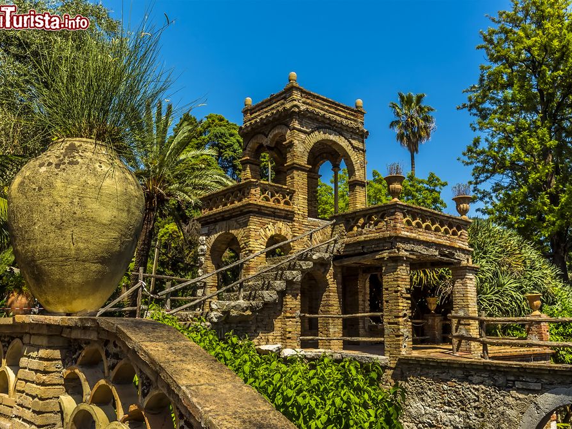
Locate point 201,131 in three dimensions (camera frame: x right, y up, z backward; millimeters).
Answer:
(-5463, 5340, -31956)

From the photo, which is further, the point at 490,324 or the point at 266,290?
the point at 490,324

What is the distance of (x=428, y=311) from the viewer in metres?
20.0

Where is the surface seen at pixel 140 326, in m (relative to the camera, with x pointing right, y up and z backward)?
(-1.07, -0.82, -3.64)

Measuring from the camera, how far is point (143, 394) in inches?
128

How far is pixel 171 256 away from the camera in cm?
2598

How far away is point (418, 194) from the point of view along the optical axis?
31.7 metres

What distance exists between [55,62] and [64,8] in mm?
11283

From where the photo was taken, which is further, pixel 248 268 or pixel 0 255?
pixel 0 255

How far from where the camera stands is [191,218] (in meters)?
23.3

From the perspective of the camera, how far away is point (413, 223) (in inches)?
552

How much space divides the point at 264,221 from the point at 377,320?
9214 mm

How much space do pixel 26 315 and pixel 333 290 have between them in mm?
11757

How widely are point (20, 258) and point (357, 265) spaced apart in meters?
13.8

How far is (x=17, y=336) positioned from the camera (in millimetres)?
5113

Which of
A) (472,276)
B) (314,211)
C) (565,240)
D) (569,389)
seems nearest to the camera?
(569,389)

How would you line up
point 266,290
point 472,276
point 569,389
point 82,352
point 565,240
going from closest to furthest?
point 82,352 < point 569,389 < point 266,290 < point 472,276 < point 565,240

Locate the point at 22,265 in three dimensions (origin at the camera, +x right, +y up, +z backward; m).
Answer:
(-2.54, -0.49, -4.75)

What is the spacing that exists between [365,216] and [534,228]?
13365 millimetres

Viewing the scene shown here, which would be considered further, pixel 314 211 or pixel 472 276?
pixel 314 211

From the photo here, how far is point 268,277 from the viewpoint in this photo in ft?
44.7

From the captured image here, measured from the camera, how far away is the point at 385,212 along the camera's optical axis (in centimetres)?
1406

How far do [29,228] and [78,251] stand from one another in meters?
0.51
